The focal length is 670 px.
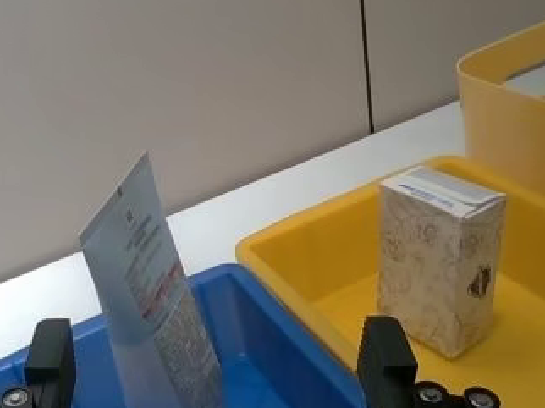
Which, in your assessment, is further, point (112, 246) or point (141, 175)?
point (141, 175)

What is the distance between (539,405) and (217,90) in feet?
1.126

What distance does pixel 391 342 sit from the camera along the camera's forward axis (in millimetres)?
171

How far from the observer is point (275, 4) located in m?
0.560

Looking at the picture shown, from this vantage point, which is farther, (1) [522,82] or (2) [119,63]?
(1) [522,82]

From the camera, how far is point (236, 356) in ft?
1.342

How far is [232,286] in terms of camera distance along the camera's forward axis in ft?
1.241

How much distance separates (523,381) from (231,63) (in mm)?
332

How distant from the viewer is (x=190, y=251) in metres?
0.523

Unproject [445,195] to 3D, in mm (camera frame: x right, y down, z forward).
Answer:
(90, -4, 364)

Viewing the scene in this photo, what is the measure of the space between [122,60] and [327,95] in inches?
7.81

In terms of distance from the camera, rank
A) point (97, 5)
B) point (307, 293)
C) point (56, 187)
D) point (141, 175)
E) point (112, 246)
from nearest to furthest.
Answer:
point (112, 246) → point (141, 175) → point (307, 293) → point (97, 5) → point (56, 187)

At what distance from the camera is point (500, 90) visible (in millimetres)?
441

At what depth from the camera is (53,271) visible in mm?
524

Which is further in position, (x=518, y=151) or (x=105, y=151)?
(x=105, y=151)

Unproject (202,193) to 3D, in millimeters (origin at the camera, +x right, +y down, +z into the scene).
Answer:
(-64, -9, 601)

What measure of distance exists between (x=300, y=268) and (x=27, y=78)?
244 mm

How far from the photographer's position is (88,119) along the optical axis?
0.518 meters

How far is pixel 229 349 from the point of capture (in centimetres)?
40.5

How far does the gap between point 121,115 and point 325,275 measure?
0.214 metres

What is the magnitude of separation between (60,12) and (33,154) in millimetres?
109

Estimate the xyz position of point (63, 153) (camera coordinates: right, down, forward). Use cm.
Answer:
(-16.6, -4.1, 51.9)

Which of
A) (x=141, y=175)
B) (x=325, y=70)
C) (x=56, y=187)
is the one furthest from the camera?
(x=325, y=70)
